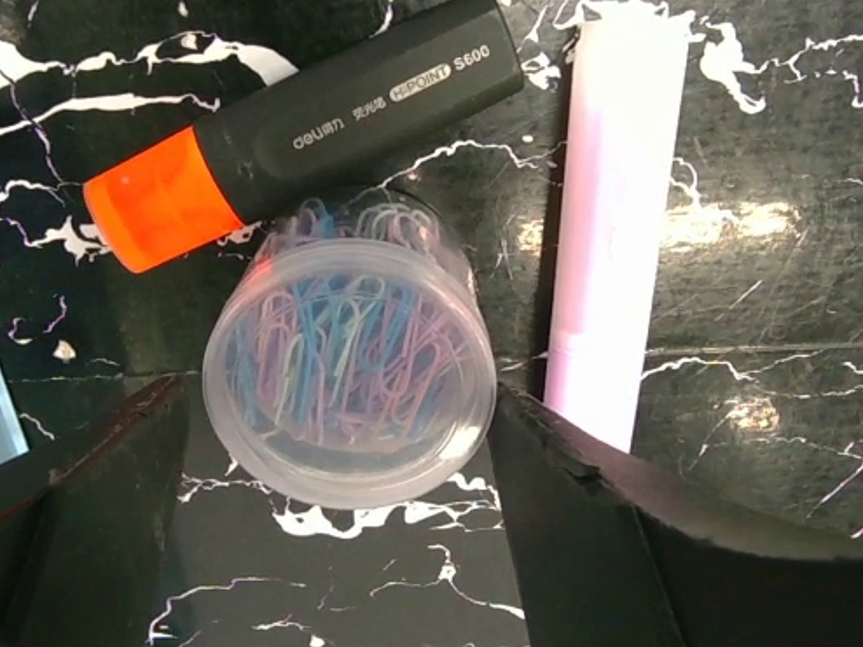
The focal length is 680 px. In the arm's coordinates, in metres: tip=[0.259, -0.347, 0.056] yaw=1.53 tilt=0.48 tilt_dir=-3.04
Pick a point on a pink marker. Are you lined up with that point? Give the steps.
Pink marker: pixel (629, 69)
Where the gripper would land: (338, 395)
Offset right in the image ≈ 0.058 m
Offset up in the image ≈ 0.067 m
Image right, in the arm's axes = (cos(yaw), sin(yaw)) = (cos(1.53), sin(1.53)) = (0.041, 0.999)
Image up, in the arm's axes = (-sin(yaw), cos(yaw)) = (-0.999, 0.041)
Move = offset right × image right + offset up × image up = 0.058 × (0.041, 0.999) + 0.067 × (-0.999, 0.041) = (-0.065, 0.061) m
Target = tip + move = (0.259, -0.347) + (-0.065, 0.061) = (0.194, -0.286) m
Length of the move = √((-0.065)² + 0.061²) = 0.089 m
Lined up (within 0.02 m)? 0.089 ≥ 0.02, so no
